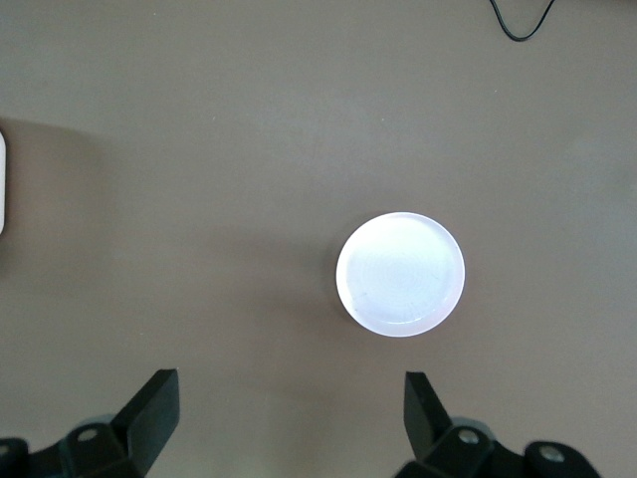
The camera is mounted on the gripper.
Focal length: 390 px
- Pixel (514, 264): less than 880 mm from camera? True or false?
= True.
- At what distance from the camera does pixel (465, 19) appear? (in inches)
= 20.3
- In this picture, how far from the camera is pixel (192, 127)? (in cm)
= 55.1
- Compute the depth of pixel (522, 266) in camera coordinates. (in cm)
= 56.6
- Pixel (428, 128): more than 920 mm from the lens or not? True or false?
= False.
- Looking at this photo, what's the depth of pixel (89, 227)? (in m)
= 0.578
